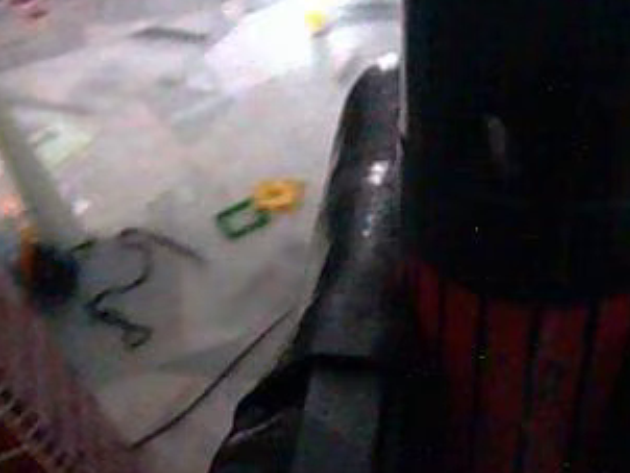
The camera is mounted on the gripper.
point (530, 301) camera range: 6.6 centimetres
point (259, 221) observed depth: 136.6 centimetres
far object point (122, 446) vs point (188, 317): point (188, 317)
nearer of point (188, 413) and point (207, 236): point (188, 413)
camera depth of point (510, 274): 6.7 centimetres
